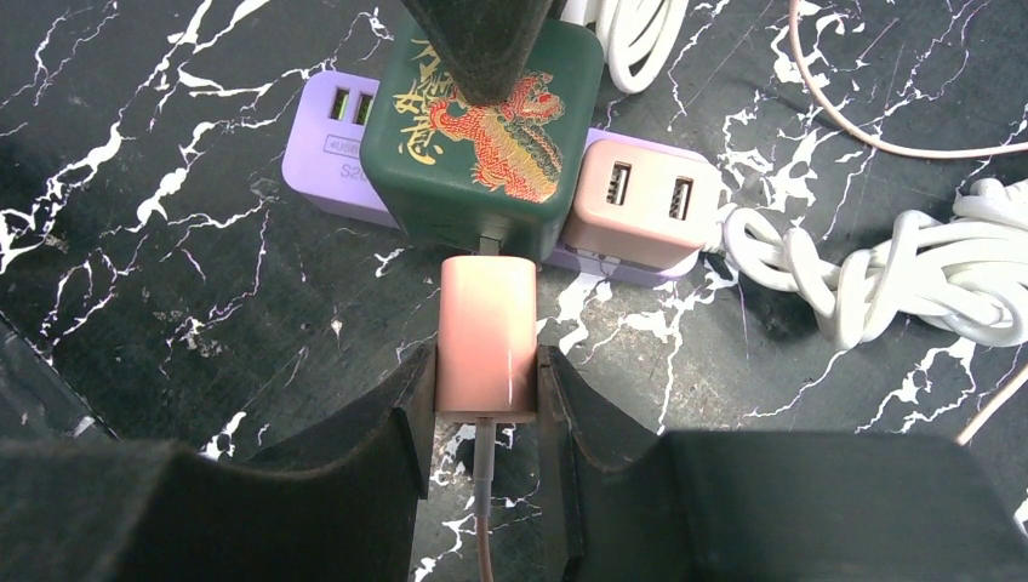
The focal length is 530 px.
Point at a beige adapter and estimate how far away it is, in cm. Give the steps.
Location: (644, 206)
Edges: (630, 261), (658, 150)
Span in pixels = √((658 − 630)² + (261 − 150)²) = 114 px
Real span ≈ 3.4 cm
Distance = focal length × real span / span in pixels = 530 × 3.4 / 114 = 15.8 cm
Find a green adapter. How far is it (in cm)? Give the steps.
Location: (469, 164)
Edges: (376, 104), (582, 152)
Span in pixels = √((582 − 376)² + (152 − 104)²) = 212 px
Real span ≈ 5.4 cm
Distance = focal length × real span / span in pixels = 530 × 5.4 / 212 = 13.5 cm
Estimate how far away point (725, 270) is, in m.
0.221
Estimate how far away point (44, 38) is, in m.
0.234
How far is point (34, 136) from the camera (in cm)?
23.0
